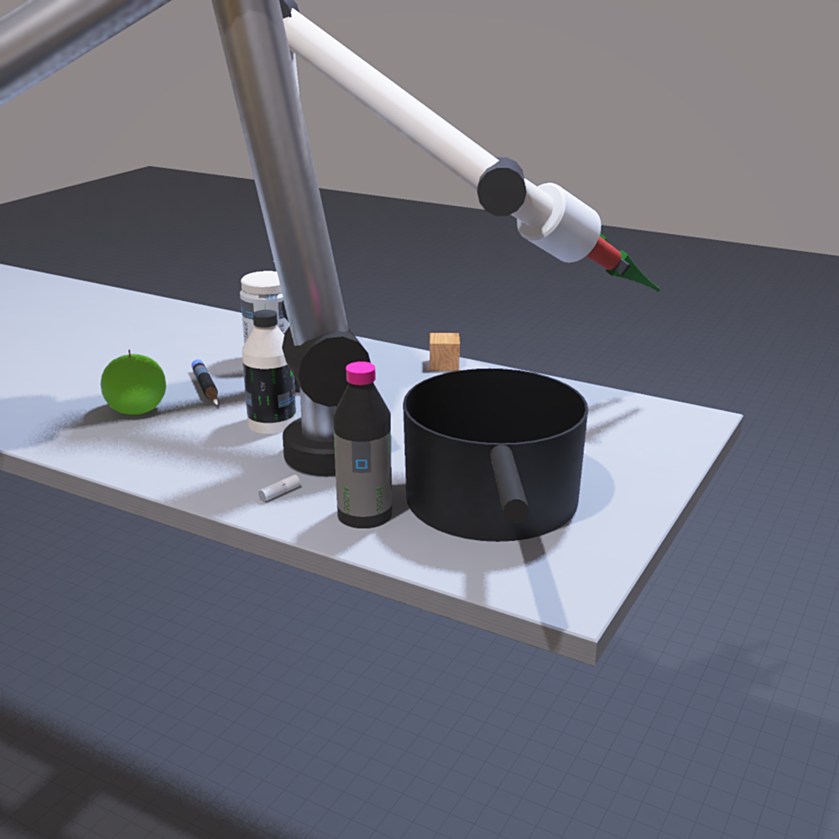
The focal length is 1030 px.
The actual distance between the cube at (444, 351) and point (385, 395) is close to 0.12 m.
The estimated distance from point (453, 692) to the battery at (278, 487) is 1.16 m.
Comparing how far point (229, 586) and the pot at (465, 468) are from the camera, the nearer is the pot at (465, 468).
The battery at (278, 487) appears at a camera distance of 1.16 m.
